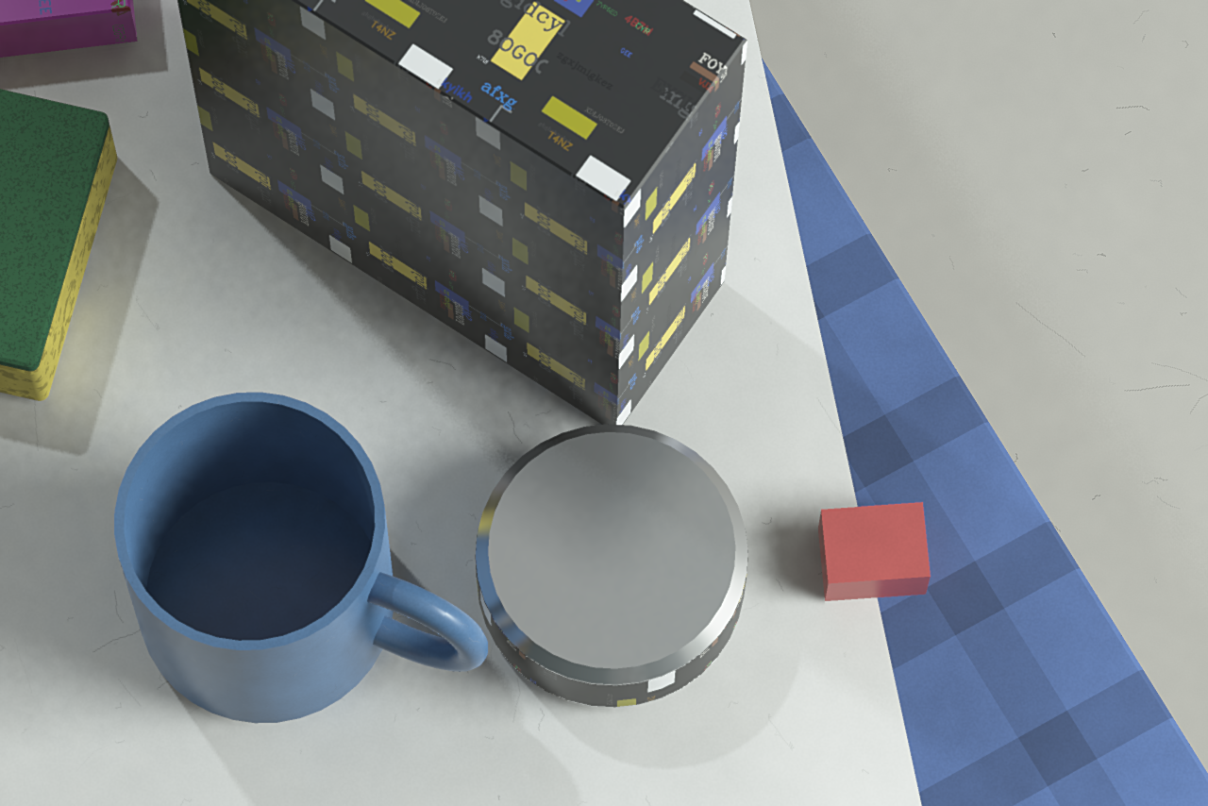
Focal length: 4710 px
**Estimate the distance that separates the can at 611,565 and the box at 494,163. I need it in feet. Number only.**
0.5

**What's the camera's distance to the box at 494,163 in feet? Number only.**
4.5

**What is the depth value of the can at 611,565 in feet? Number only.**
4.8

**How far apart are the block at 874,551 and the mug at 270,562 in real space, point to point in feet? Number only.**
0.6

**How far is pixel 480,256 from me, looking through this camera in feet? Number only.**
4.7

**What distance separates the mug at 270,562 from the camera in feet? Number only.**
4.9

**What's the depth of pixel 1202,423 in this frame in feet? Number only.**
7.8

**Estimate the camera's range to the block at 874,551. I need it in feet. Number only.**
4.9

